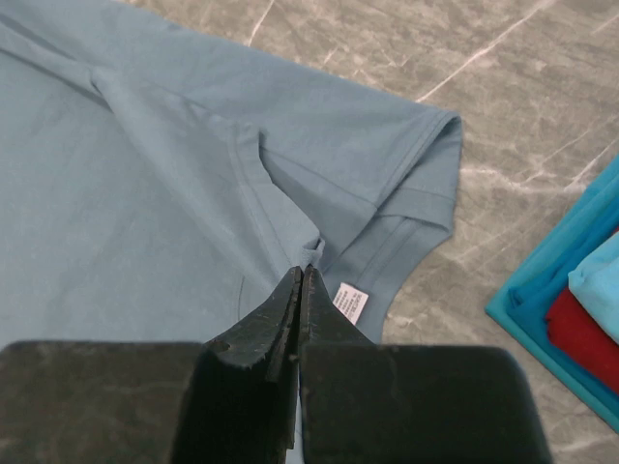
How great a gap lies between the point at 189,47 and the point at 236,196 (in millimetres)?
132

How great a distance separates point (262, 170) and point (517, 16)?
0.229 metres

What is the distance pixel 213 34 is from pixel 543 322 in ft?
1.049

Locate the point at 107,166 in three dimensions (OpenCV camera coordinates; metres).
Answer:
(-0.163, -0.049, 0.294)

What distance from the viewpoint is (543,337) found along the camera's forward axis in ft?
0.780

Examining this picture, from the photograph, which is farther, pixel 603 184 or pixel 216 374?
pixel 603 184

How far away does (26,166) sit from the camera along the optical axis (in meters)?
0.300

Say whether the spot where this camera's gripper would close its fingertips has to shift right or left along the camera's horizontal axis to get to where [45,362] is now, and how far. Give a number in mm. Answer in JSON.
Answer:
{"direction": "left", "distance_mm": 18}

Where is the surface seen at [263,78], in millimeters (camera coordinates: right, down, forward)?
(-41, -117, 293)

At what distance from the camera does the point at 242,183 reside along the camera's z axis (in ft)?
0.892

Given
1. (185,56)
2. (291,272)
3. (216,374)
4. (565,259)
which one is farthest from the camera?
(185,56)

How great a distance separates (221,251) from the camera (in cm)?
27.4

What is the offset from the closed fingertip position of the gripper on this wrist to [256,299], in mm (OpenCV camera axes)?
(-38, 31, 125)

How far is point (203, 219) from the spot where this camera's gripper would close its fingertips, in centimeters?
13.9

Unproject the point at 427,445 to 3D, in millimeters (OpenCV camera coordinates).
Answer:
(8, 16, 29)

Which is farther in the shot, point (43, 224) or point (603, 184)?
point (43, 224)

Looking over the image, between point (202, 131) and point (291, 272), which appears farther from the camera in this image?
point (202, 131)

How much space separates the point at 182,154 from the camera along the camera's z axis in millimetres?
272

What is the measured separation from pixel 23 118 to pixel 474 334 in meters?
0.386

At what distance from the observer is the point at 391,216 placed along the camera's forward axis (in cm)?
27.4

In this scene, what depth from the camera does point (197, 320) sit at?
0.907 feet

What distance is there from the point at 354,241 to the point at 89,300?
0.668 ft

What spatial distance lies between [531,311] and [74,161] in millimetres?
348

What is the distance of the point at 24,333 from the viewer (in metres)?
0.284

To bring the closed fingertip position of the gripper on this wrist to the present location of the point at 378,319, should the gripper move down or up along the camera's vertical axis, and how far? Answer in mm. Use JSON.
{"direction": "down", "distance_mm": 44}

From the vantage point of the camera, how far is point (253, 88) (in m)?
0.292

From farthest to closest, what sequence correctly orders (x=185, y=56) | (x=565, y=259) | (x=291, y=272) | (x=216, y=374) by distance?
(x=185, y=56)
(x=565, y=259)
(x=291, y=272)
(x=216, y=374)
